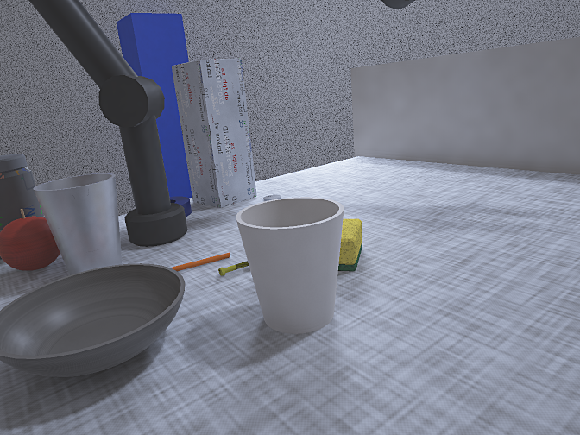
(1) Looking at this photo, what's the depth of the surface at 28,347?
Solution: 267 mm.
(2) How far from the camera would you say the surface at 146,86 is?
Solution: 432 mm.
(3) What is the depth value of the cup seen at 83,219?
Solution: 379 mm.
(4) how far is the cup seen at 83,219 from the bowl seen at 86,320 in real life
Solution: 111 mm.
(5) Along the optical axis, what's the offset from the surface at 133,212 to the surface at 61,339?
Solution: -198 mm.
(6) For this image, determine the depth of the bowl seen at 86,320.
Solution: 308 mm.
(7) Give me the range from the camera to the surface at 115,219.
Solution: 408 mm.
